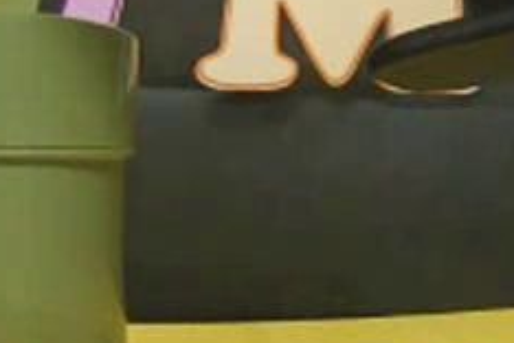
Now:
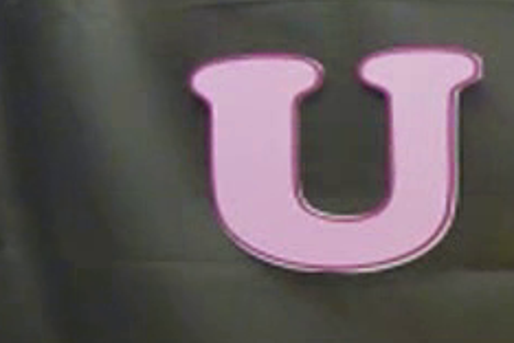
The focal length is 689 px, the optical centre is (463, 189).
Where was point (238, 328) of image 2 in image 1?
out of view
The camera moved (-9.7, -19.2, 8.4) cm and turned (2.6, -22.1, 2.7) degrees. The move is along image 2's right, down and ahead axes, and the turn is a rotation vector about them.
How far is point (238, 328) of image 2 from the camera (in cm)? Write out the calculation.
Same point in image 1: out of view, so can't triangulate
Estimated depth ~ 73.3 cm
